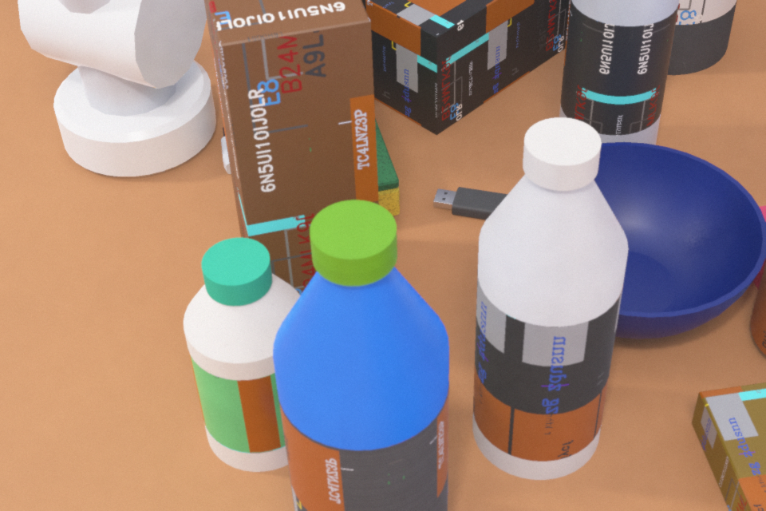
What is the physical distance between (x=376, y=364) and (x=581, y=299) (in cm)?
10.8

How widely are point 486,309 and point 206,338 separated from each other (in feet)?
0.409

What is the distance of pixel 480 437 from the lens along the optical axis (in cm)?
58.5

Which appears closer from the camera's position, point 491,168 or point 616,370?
point 616,370

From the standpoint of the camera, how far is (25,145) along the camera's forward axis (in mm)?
776

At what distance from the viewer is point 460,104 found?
30.39 inches

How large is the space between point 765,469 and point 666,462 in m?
0.051

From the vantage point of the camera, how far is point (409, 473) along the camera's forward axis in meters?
0.465

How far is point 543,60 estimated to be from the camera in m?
0.820

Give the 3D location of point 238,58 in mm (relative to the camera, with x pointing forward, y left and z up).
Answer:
(517, 62, 85)

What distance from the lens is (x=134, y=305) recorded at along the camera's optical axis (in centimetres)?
67.0

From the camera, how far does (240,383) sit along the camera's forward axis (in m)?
0.540

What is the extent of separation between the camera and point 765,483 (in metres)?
0.542

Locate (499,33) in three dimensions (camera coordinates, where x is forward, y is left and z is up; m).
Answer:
(0.765, -0.074, 0.142)

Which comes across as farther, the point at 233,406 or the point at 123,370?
the point at 123,370

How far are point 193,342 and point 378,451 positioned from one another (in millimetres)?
128

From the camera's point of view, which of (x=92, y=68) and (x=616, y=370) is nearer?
(x=616, y=370)
